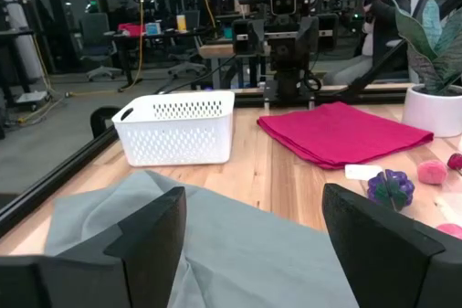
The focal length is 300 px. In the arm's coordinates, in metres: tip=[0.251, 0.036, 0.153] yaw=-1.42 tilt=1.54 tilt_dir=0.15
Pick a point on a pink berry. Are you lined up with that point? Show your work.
Pink berry: pixel (456, 162)
Spot straight below the gripper: below the image
Offset right in the image ~ 0.307 m
Offset up in the image ~ 0.283 m
Image right, in the arm's axes = (cos(yaw), sin(yaw)) = (cos(-1.42), sin(-1.42)) = (0.150, -0.989)
Image up, in the arm's axes = (-sin(yaw), cos(yaw)) = (0.989, 0.150)
Move = offset right * image right + offset up * image up = 0.307 * (0.150, -0.989) + 0.283 * (0.989, 0.150) = (0.326, -0.261) m
New position = tip + move = (0.251, 0.036) + (0.326, -0.261) = (0.577, -0.225) m
Length of the move = sqrt(0.326**2 + (-0.261)**2) = 0.418 m
Lined up (within 0.02 m)? 0.418 >= 0.02, so no
